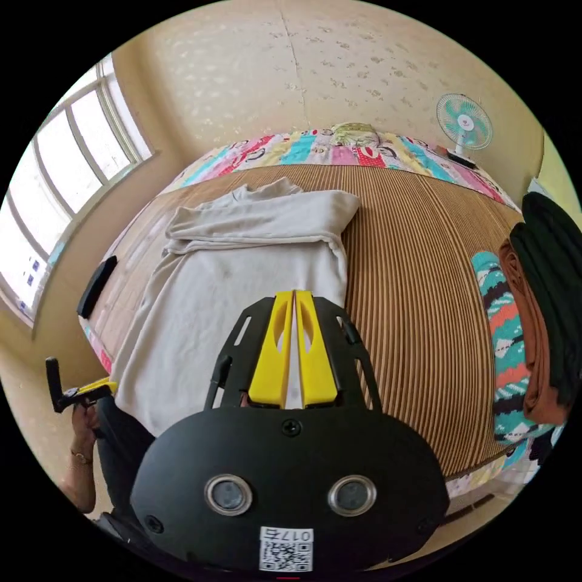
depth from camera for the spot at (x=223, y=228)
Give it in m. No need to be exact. 0.32
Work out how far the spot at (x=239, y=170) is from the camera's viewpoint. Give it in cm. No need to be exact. 55
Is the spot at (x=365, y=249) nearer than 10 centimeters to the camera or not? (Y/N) N
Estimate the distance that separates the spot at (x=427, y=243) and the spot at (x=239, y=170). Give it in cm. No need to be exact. 69
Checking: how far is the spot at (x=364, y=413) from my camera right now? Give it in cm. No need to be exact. 5
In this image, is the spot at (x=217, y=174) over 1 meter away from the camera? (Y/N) N
